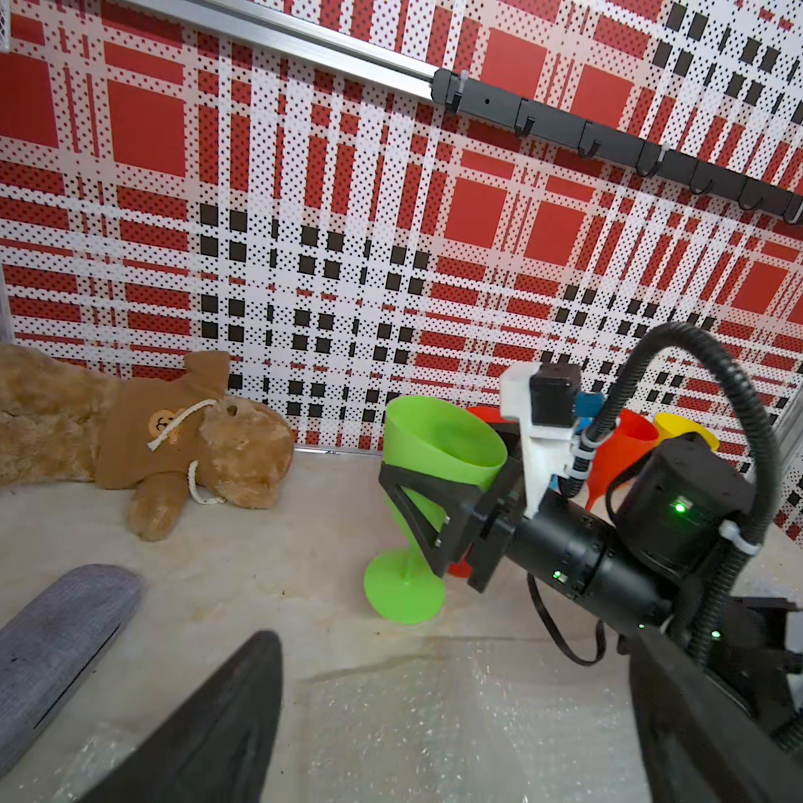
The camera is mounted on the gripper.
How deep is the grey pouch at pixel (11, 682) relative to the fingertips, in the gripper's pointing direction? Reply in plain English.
Close to 125 mm.

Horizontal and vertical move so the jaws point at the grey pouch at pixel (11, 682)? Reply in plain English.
Shift it 293 mm left and 205 mm down.

